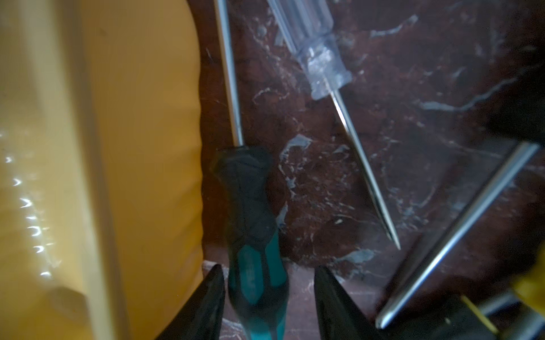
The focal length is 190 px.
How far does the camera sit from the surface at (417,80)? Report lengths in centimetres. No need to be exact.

7 centimetres

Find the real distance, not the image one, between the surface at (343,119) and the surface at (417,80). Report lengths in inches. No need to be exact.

1 inch

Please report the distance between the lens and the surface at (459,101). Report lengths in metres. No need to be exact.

0.07 metres

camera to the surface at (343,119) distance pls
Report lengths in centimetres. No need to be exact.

8 centimetres

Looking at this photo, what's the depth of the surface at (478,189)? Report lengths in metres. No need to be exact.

0.08 metres

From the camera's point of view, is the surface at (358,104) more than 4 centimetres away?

yes

